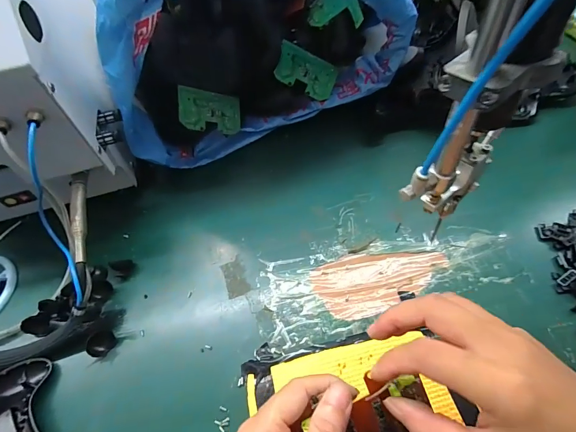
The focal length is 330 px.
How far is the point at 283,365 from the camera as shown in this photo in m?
0.310

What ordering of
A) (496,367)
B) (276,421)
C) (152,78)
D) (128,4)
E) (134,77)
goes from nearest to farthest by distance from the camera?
(496,367) → (276,421) → (128,4) → (134,77) → (152,78)

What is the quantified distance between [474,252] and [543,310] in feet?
0.273

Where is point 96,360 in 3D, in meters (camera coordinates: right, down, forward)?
(-0.196, 0.147, 0.338)

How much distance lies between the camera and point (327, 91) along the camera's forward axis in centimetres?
48.5

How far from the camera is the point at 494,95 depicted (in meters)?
0.143

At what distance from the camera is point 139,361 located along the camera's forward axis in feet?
1.108

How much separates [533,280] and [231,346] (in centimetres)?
32.8

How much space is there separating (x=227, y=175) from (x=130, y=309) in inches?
9.20

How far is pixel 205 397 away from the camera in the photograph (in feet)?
1.025

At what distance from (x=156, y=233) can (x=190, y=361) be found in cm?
18.1

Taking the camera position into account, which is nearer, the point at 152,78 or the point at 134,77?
the point at 134,77

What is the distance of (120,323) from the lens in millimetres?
360

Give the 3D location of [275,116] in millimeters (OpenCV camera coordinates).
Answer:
(-18, -147, 490)

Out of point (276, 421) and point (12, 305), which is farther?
point (12, 305)

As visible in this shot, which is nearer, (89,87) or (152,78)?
(89,87)

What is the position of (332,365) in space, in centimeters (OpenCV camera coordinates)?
(4.1, 13.8, 30.5)

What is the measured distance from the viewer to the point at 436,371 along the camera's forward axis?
0.165 m

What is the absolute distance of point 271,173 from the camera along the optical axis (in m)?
0.514

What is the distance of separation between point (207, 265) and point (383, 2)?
0.357 meters

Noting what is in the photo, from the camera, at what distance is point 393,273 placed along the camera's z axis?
0.370m

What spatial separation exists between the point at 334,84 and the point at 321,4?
0.108m

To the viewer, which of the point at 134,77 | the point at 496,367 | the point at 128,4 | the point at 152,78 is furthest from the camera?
the point at 152,78
